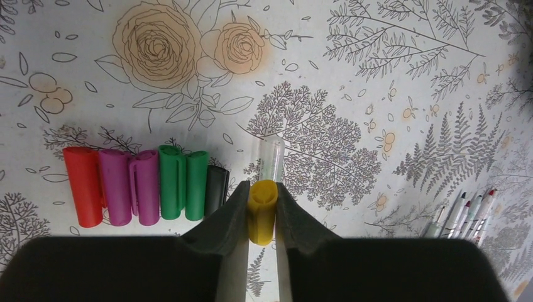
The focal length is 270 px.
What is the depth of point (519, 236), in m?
0.414
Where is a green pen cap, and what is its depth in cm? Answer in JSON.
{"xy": [173, 160], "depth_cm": 14.0}
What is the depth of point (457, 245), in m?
0.034
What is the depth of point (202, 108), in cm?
14.8
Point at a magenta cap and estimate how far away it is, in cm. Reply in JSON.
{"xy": [143, 165], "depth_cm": 13.4}
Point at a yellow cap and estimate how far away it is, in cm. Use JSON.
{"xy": [261, 199], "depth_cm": 11.2}
